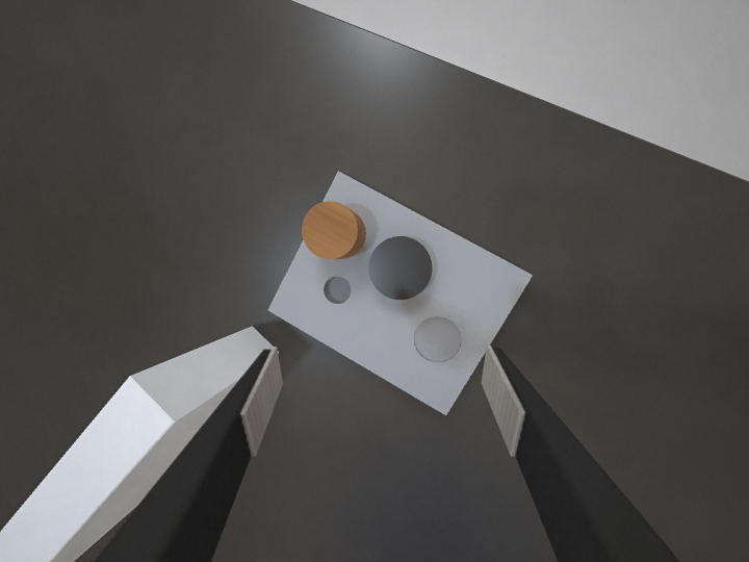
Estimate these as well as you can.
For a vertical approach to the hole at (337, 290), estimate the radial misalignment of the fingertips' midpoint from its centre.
about 2.1 in
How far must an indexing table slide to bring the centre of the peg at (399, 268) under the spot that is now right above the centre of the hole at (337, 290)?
about 2.1 in
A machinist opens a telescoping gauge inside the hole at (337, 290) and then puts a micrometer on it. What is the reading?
about 0.9 in
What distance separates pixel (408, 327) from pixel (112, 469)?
about 7.6 in
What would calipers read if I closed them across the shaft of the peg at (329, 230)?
about 1.5 in
